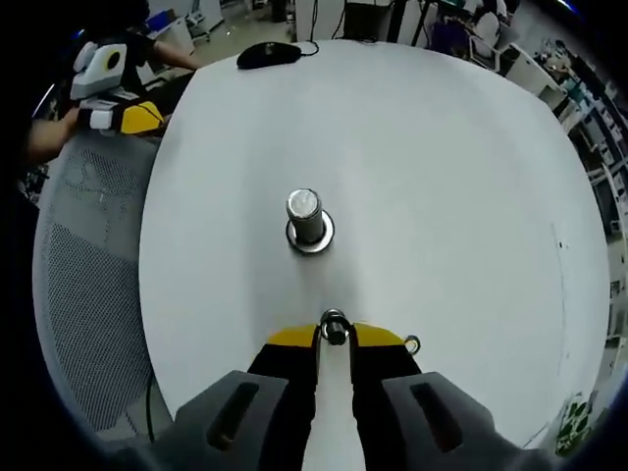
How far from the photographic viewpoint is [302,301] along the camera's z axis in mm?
154

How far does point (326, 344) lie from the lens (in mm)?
145

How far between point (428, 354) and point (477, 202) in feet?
0.534

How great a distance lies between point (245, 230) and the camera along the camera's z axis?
6.71 inches

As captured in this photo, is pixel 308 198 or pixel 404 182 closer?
pixel 308 198

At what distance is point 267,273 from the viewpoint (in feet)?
0.526

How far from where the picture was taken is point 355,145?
19.5cm

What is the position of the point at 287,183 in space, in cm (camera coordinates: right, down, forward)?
(-3.5, -4.6, 18.3)

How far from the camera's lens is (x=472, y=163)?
0.640 feet

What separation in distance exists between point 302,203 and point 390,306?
0.354ft

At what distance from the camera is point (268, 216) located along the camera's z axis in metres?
0.174

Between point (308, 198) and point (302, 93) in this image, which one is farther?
point (302, 93)

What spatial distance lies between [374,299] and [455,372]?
116 millimetres

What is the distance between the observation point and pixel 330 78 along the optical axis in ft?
0.763

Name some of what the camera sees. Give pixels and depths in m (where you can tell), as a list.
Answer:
- small metal washer (334, 327): 0.113 m
- threaded stud (306, 214): 0.105 m
- white table (442, 177): 0.187 m
- grey mesh chair (88, 285)

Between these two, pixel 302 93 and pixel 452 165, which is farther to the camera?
pixel 302 93

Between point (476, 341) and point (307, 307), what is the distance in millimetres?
167

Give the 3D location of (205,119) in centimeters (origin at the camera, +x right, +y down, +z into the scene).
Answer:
(-16.3, -15.6, 21.4)
